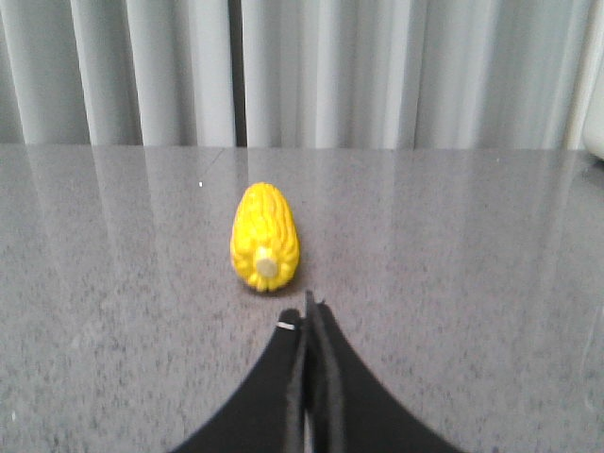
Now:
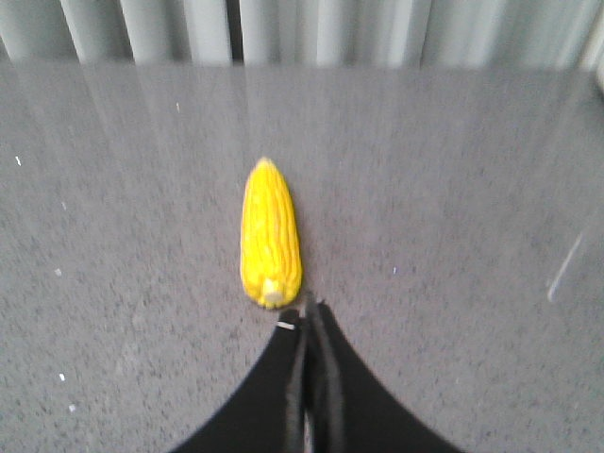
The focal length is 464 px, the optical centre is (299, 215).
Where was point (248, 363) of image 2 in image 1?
[233, 341]
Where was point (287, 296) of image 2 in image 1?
[282, 271]
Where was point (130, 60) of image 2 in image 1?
[139, 146]
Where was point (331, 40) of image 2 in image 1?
[328, 122]
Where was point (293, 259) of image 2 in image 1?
[289, 236]
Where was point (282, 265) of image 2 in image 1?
[277, 231]
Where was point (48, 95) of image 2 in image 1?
[55, 163]
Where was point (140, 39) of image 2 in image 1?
[151, 127]
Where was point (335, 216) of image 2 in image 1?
[335, 233]
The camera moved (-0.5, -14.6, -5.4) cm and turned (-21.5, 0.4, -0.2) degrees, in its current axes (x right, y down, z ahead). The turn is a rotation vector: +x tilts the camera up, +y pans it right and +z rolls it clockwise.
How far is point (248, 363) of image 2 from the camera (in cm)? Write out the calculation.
In image 1: (233, 341)
Lens distortion: small
Without the rotation = (233, 341) rotated by (21.5, -0.4, 0.2) degrees = (231, 164)
Shift in y = 164 − 363 = -199 px
Pixels from centre = 164 − 215 = -51 px
Depth = (focal length × move down − pixels from centre × move ahead) / shift = (464 × (-14.6) − (-51) × (-5.4)) / (-199) = (-6774.4 − 275.4) / (-199) = -7049.8 / (-199) = 35.4 cm
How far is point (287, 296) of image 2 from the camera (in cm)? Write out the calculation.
In image 1: (282, 271)
Lens distortion: small
Without the rotation = (282, 271) rotated by (21.5, -0.4, 0.2) degrees = (278, 94)
Shift in y = 94 − 296 = -202 px
Pixels from centre = 94 − 215 = -121 px
Depth = (focal length × move down − pixels from centre × move ahead) / shift = (464 × (-14.6) − (-121) × (-5.4)) / (-202) = (-6774.4 − 653.4) / (-202) = -7427.8 / (-202) = 36.8 cm
